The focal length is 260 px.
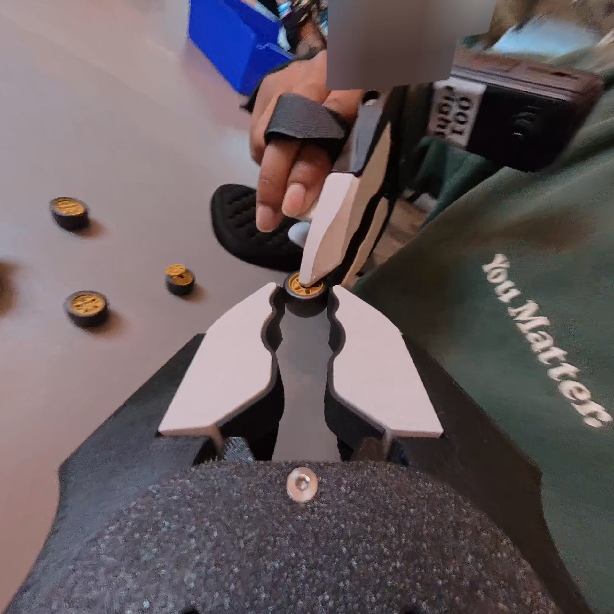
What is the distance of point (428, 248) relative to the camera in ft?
0.890

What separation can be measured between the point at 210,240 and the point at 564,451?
335 mm

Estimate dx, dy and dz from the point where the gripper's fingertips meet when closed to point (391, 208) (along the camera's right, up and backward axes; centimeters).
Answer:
(6.5, 6.5, -5.2)

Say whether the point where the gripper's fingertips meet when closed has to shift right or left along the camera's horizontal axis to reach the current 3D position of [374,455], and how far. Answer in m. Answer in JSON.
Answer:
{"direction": "right", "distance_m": 0.016}

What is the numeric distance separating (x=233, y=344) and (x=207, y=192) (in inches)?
12.09

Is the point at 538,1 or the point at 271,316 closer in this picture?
the point at 271,316

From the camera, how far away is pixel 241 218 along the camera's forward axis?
30.8 centimetres

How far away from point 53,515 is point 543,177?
1.348ft

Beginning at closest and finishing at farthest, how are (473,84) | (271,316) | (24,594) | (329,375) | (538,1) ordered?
(24,594) < (329,375) < (271,316) < (473,84) < (538,1)

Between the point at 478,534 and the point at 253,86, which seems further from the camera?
the point at 253,86

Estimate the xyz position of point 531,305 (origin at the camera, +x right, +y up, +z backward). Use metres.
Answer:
(0.165, 0.001, -0.190)

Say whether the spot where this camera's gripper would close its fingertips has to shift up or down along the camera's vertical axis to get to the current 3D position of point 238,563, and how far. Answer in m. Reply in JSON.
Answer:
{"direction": "down", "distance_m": 0.049}

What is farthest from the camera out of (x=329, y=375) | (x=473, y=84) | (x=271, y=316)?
(x=473, y=84)

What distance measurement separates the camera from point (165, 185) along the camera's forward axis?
298 mm

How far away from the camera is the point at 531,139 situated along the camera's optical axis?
0.467 ft

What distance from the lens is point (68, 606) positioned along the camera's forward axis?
36mm

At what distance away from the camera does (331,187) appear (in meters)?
0.122

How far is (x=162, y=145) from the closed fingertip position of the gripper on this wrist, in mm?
329

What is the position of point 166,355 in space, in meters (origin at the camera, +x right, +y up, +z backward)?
(-0.113, -0.039, -0.206)

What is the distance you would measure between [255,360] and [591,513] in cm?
19.7

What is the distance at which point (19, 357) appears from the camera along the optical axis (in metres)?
0.160

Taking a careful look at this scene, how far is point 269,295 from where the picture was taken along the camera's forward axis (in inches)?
4.50

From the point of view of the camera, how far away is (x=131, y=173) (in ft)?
0.922

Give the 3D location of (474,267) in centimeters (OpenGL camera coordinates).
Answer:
(14.9, 3.5, -23.0)

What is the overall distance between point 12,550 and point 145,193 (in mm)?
286

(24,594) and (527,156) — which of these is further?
(527,156)

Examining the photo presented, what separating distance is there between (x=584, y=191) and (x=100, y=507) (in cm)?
31.4
